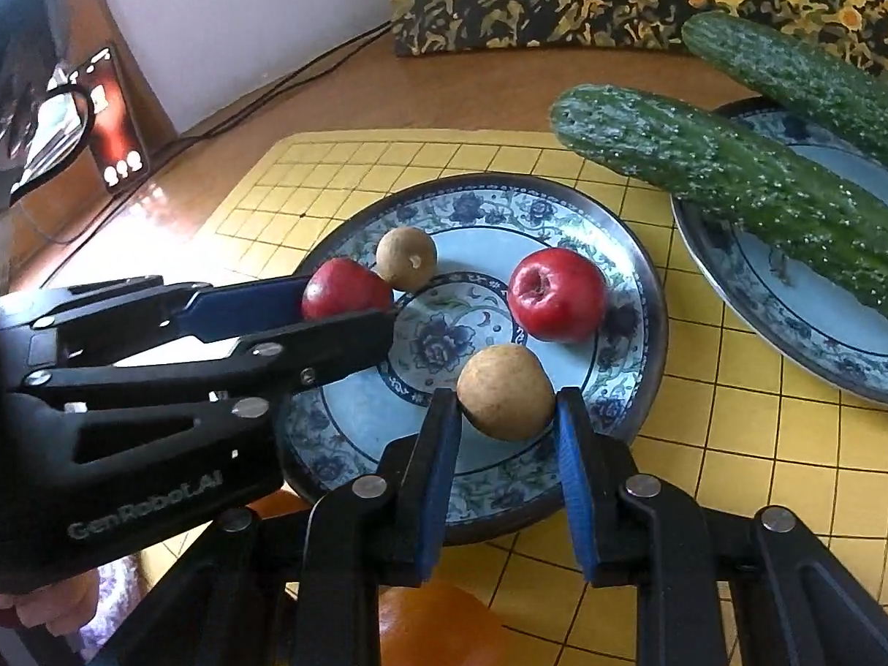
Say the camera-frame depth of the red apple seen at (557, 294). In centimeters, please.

about 13.0cm

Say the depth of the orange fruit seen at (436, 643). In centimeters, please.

about 7.7cm

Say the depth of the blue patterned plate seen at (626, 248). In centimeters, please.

about 15.6cm

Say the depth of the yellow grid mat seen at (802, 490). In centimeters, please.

about 10.6cm

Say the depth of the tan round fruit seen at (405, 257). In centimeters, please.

about 16.2cm

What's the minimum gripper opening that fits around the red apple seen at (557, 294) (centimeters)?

about 3.0cm

